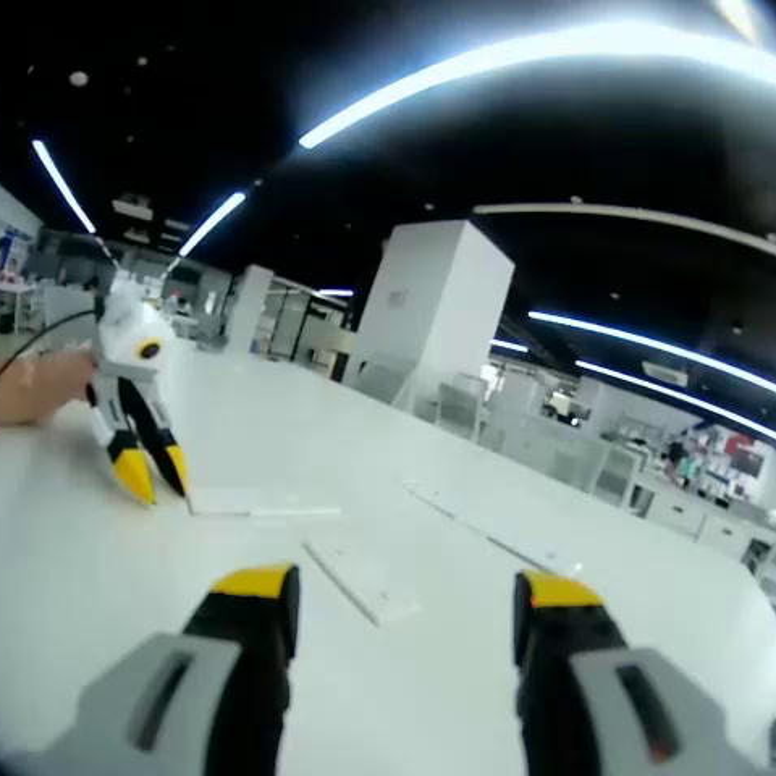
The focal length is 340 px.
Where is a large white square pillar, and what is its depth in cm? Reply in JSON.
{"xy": [442, 283], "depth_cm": 271.3}
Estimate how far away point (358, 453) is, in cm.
59.5
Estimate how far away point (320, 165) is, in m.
2.499
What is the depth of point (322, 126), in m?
1.662
